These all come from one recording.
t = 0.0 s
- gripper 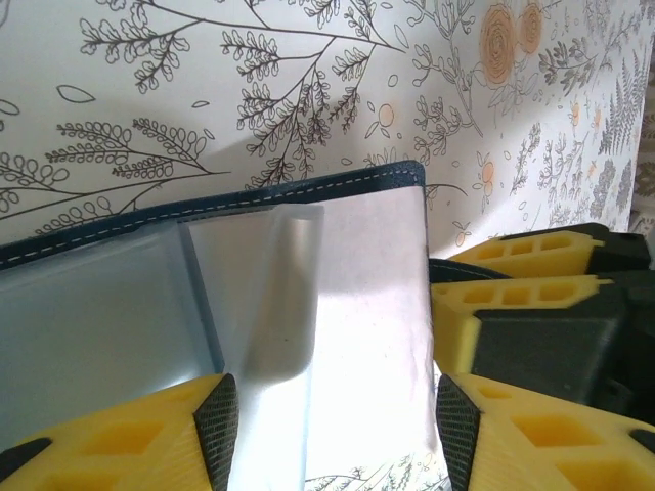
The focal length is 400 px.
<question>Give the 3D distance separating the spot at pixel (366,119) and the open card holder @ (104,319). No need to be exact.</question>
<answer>11 cm</answer>
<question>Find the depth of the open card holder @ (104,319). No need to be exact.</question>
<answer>10 cm</answer>
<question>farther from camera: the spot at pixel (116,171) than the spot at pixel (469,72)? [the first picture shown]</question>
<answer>no</answer>
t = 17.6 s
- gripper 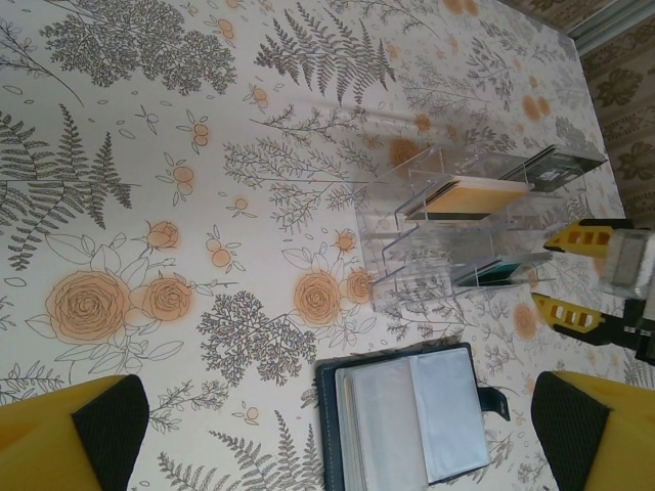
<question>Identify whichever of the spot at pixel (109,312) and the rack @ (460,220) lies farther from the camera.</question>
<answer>the rack @ (460,220)</answer>
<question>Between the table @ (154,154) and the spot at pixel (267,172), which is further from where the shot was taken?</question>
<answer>the spot at pixel (267,172)</answer>
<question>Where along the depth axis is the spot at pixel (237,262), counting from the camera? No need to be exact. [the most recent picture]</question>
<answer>27 cm</answer>
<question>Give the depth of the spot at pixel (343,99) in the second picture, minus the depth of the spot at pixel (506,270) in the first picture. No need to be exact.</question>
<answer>21 cm</answer>
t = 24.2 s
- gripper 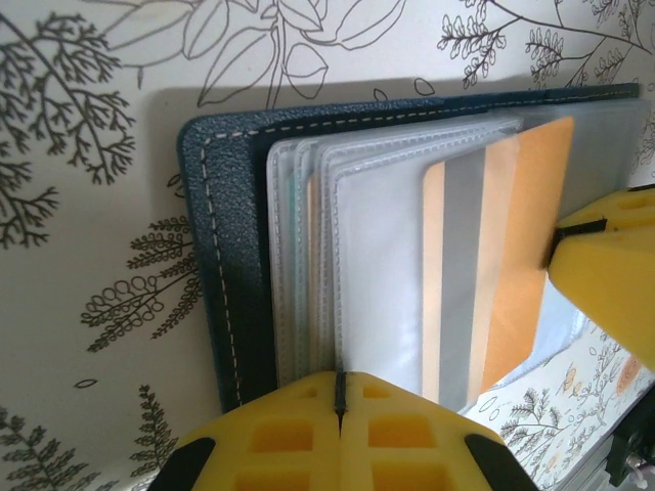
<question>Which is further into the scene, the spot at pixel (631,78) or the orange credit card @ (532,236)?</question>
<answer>the spot at pixel (631,78)</answer>
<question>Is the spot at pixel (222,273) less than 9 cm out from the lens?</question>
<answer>yes</answer>
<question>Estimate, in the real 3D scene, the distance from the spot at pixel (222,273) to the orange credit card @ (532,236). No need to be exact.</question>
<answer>9 cm</answer>
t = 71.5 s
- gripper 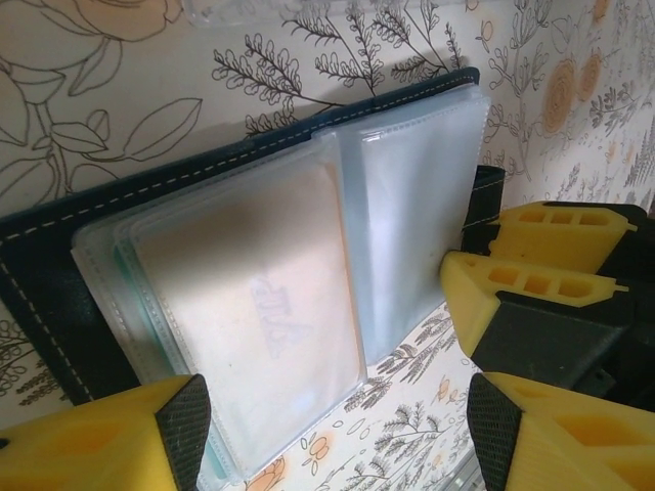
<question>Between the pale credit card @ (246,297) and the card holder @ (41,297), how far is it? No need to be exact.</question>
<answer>4 cm</answer>
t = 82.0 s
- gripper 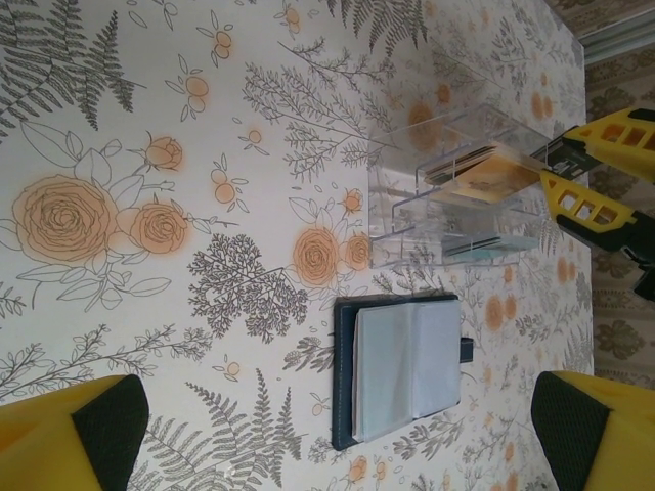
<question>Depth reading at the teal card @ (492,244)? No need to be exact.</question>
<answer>34 cm</answer>
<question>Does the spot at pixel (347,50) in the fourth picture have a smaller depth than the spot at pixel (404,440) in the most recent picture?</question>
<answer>yes</answer>
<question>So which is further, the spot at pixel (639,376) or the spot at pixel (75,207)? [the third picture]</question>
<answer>the spot at pixel (639,376)</answer>
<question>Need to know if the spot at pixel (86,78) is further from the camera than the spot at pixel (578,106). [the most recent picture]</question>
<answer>no</answer>
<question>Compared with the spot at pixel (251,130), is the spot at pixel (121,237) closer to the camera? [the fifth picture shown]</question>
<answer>yes</answer>
